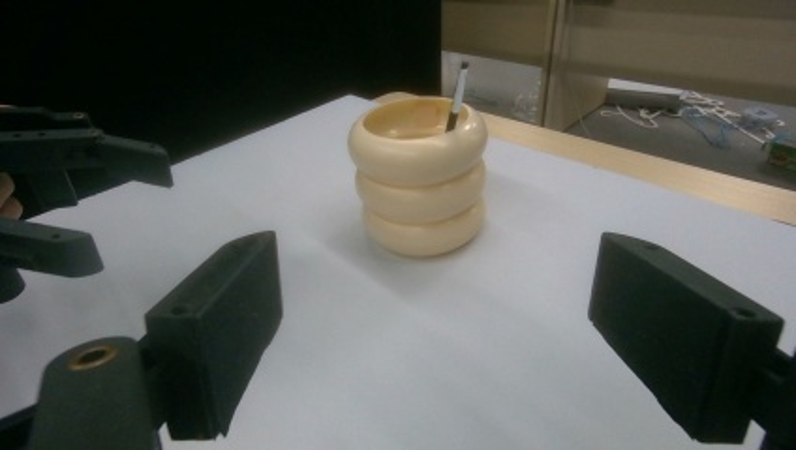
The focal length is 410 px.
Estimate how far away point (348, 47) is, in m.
1.261
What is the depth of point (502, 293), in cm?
28.7
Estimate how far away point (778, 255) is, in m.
0.289
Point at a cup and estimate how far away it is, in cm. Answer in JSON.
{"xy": [419, 175], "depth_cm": 27.2}
